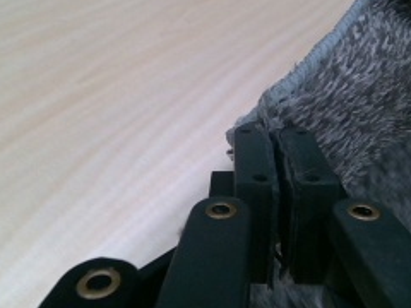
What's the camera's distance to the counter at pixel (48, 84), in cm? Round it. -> 27 cm
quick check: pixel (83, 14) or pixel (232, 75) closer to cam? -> pixel (232, 75)
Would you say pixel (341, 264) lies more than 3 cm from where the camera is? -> yes
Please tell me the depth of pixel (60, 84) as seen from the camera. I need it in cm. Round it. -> 27 cm
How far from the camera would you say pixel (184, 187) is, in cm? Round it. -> 21 cm
